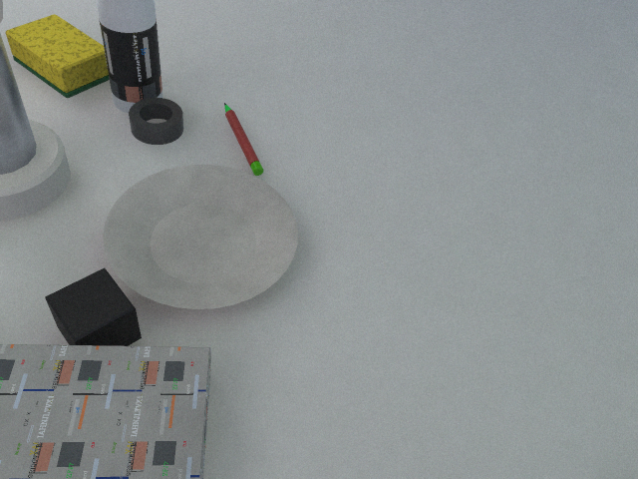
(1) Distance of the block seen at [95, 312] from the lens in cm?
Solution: 36.4 cm
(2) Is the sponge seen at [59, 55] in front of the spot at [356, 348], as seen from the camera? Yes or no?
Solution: no
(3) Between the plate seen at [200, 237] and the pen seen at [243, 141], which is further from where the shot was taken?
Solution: the pen
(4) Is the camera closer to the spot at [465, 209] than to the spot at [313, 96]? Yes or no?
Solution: yes
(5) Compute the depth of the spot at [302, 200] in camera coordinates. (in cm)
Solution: 52.2 cm
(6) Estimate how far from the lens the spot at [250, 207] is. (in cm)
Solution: 49.3 cm
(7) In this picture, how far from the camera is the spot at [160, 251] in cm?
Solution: 45.3 cm
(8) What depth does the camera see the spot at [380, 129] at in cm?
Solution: 61.2 cm
